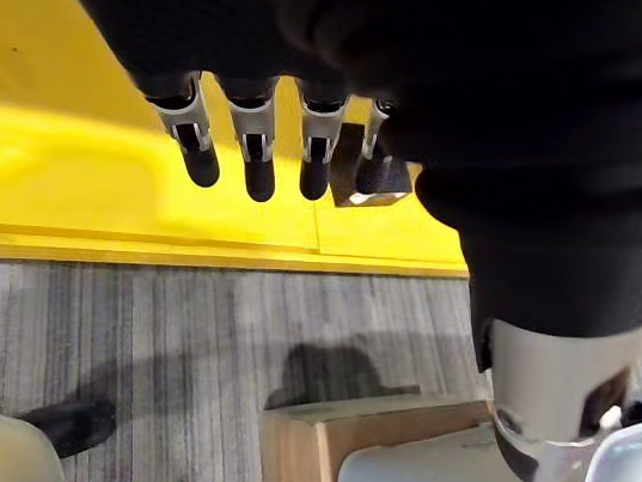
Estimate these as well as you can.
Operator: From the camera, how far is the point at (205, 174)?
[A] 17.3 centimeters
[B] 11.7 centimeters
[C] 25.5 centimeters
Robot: A
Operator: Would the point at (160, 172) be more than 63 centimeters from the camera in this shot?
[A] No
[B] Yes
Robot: A
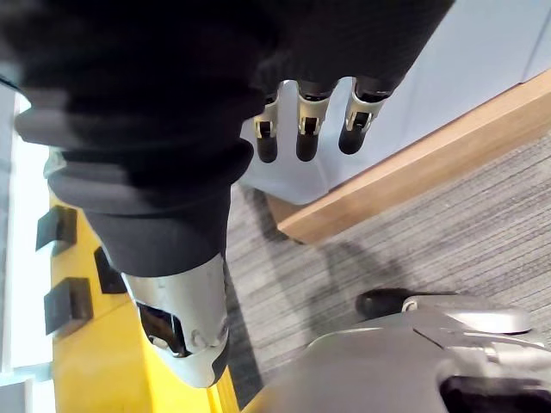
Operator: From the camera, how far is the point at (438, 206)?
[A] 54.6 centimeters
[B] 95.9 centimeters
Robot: A
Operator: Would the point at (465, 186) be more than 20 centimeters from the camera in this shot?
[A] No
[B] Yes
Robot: B
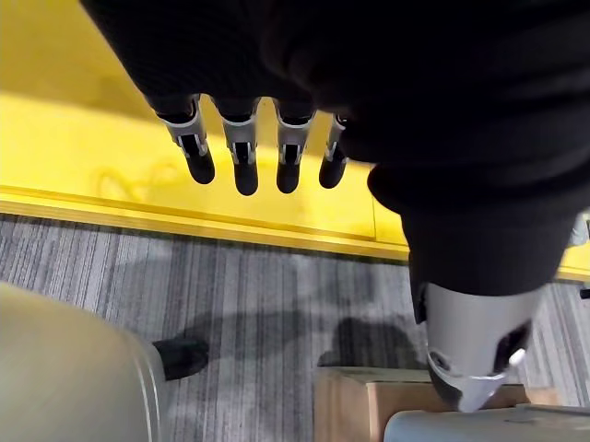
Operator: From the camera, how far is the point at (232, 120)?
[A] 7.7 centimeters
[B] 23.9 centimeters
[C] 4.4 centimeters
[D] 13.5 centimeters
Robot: D
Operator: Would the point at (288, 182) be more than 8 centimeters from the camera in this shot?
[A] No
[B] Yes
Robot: B
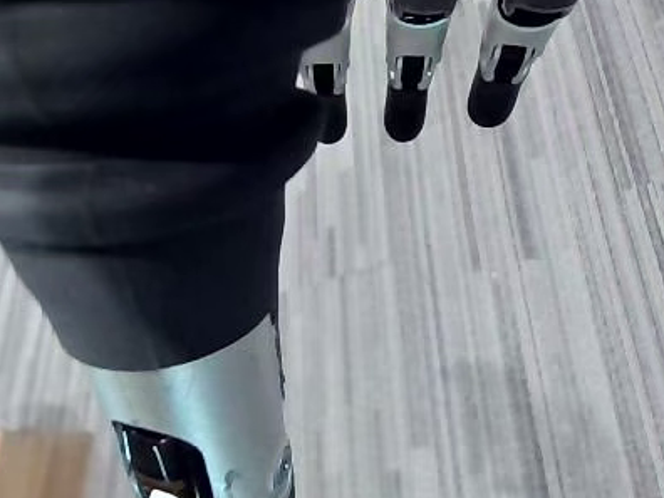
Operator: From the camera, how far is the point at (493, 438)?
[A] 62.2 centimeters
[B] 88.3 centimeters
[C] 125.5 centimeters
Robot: A
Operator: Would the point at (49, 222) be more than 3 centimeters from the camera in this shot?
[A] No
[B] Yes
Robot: B
